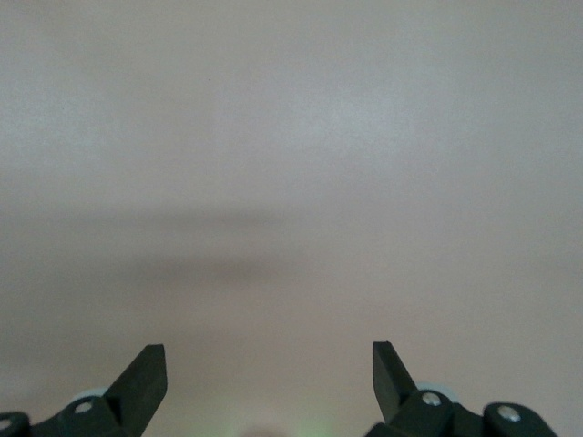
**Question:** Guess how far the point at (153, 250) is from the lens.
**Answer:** 621 millimeters.

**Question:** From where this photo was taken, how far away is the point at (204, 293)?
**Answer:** 634 millimeters.

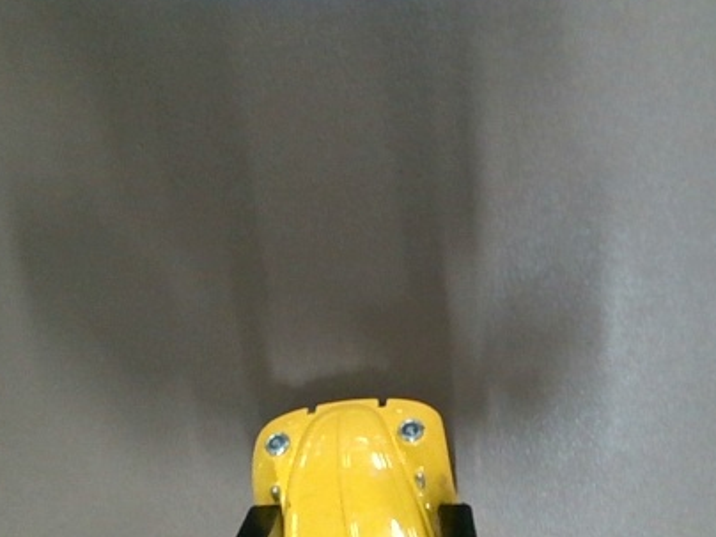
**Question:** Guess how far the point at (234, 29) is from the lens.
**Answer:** 155 millimeters.

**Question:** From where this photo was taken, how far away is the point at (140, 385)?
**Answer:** 175 millimeters.

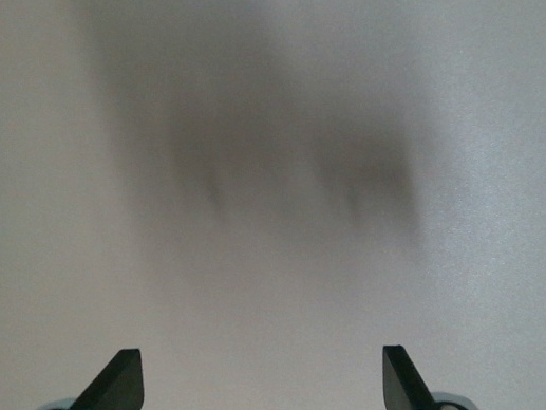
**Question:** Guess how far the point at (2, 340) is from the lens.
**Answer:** 381 millimeters.

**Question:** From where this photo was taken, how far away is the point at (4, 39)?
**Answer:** 333 millimeters.

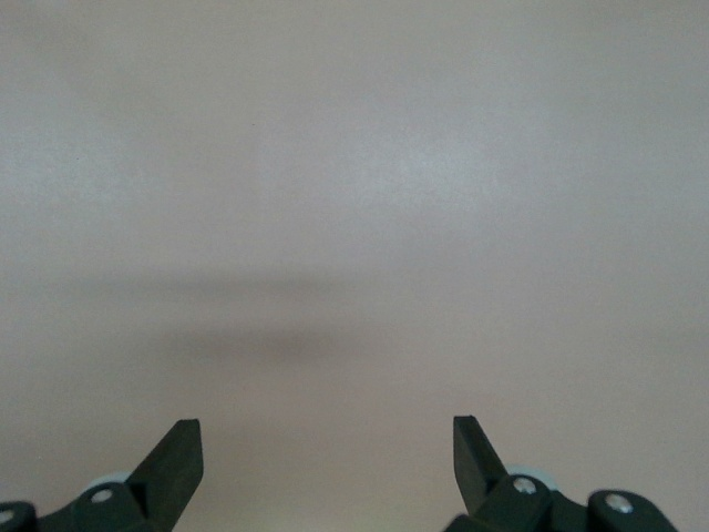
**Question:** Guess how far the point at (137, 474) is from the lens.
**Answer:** 115 millimeters.

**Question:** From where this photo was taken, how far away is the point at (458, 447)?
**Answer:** 144 millimeters.

